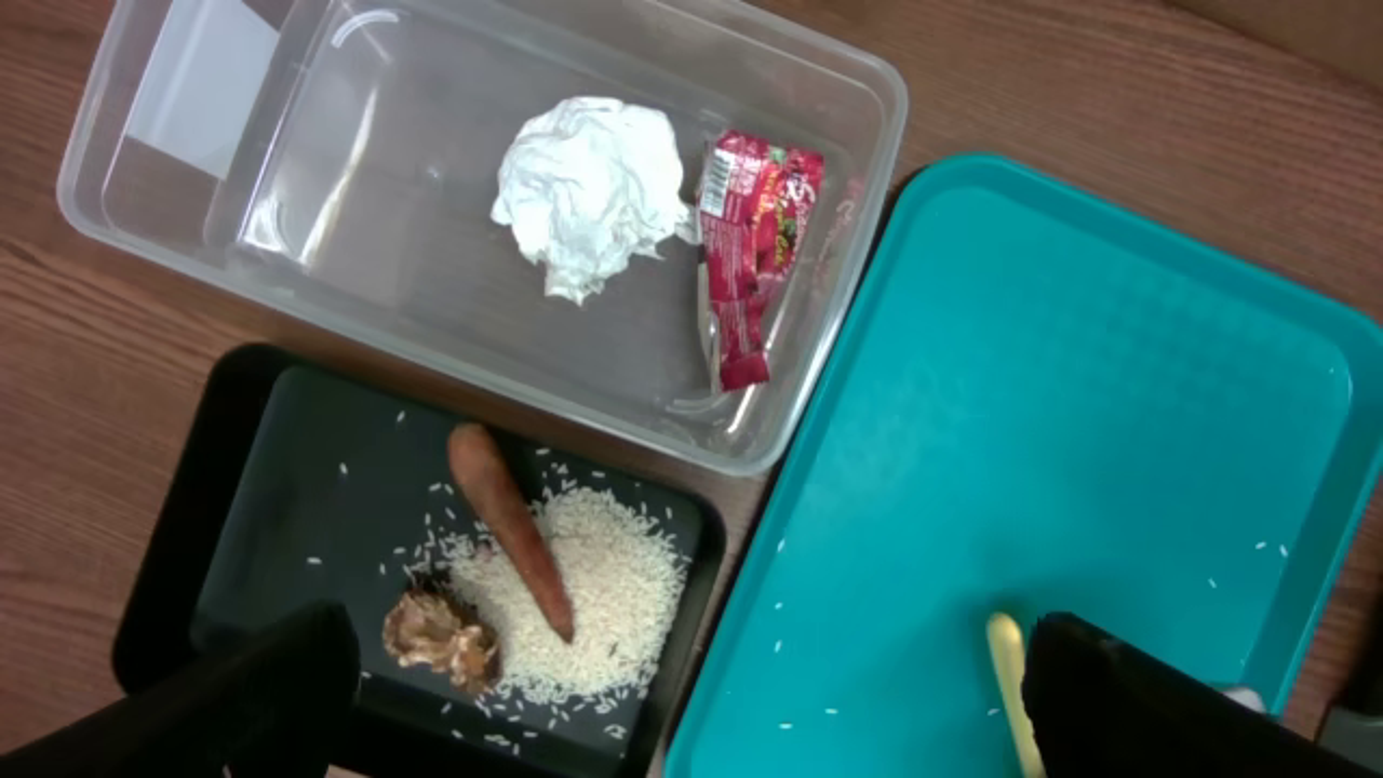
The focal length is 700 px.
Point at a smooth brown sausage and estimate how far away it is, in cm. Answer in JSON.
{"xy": [472, 452], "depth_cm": 35.9}
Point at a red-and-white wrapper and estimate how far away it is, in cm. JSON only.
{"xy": [761, 180], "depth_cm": 36.5}
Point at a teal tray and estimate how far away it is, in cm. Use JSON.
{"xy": [1088, 444], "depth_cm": 39.7}
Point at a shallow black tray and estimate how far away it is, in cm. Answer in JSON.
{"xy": [266, 508], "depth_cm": 38.1}
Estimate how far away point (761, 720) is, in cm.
38.7
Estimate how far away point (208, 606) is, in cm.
37.9
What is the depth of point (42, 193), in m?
0.383
